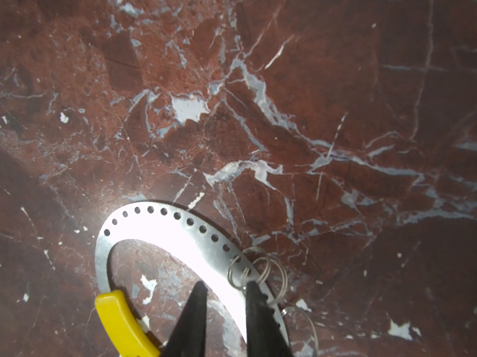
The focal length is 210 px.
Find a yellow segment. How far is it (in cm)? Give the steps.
Location: (131, 342)
Edge pixels: (109, 337), (136, 321)
Apparent size = sqrt((136 - 109)**2 + (337 - 321)**2) = 31 px
Physical size ~ 1.9 cm
Depth = focal length * physical size / apparent size = 210 * 1.9 / 31 = 12.9 cm
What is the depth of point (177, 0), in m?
0.116
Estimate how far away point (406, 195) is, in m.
0.107
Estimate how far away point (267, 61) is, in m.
0.112
